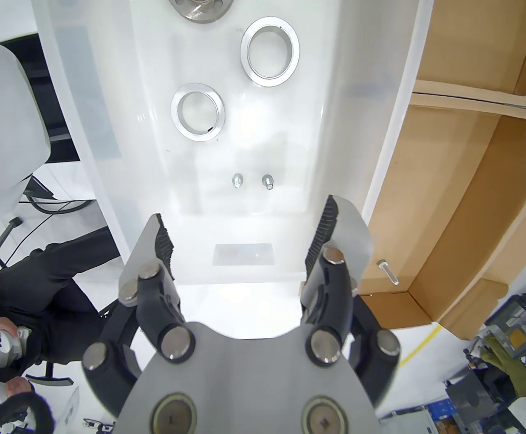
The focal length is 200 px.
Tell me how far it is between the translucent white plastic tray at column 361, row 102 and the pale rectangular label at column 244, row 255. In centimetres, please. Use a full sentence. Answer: The real-world distance between the translucent white plastic tray at column 361, row 102 and the pale rectangular label at column 244, row 255 is approximately 16.6 cm.
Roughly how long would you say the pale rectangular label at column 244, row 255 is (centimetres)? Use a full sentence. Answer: Lengthwise, the pale rectangular label at column 244, row 255 comes in at around 6.0 cm.
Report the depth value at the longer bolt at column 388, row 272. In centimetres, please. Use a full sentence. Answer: From the lens, the longer bolt at column 388, row 272 is about 29.0 cm away.
